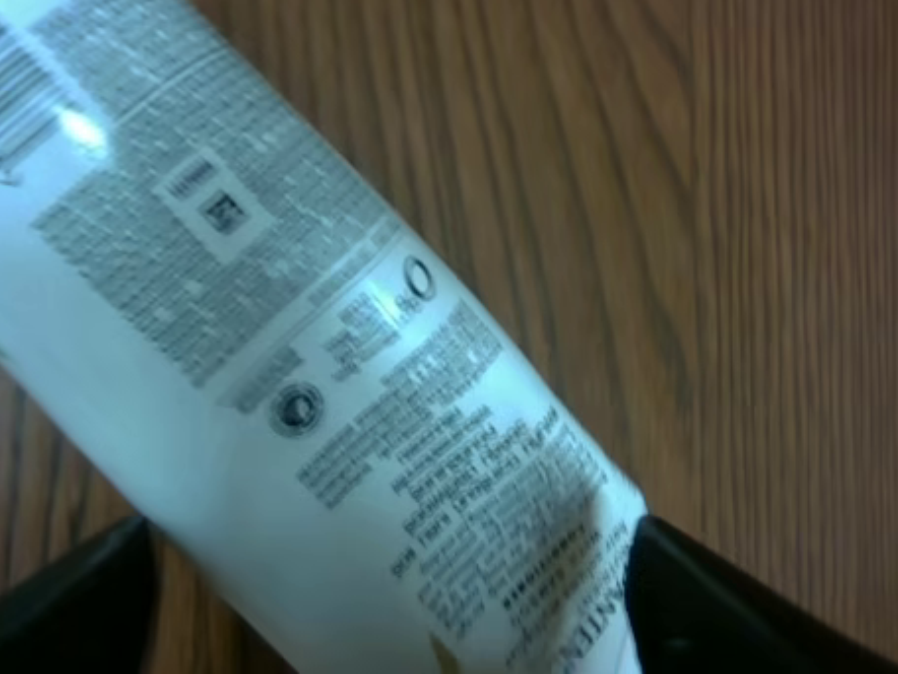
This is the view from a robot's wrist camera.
Q: What's the gripper-frame vertical offset between the gripper's line and the tube?
A: Up by 0.3 in
